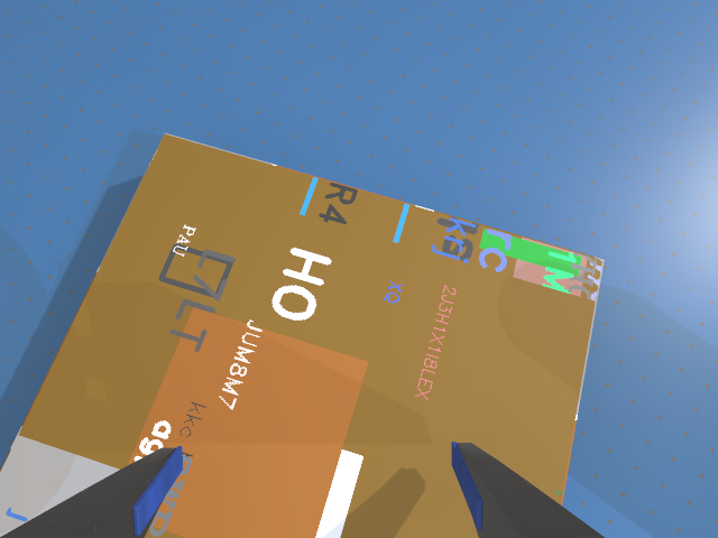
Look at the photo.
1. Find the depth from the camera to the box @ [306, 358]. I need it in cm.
I'd say 16.4 cm.
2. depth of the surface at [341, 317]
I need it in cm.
That's 16.8 cm.
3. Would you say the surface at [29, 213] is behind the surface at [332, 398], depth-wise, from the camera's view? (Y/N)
Y
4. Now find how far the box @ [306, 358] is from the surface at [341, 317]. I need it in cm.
Somewhere around 1.6 cm.
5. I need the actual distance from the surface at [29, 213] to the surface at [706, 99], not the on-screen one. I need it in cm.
26.9 cm or so.
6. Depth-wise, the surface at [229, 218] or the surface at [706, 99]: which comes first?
The surface at [229, 218] is nearer the lens.
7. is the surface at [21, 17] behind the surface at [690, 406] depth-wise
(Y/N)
Y
